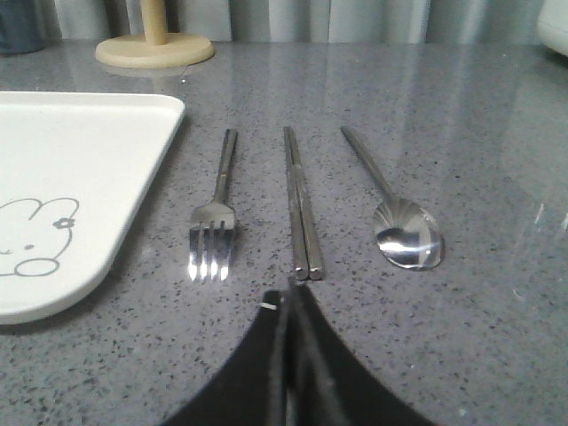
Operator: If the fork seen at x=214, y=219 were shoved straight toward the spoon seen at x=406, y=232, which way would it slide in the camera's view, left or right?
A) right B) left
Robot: A
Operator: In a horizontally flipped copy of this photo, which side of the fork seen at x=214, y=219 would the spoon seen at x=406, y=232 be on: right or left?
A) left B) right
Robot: A
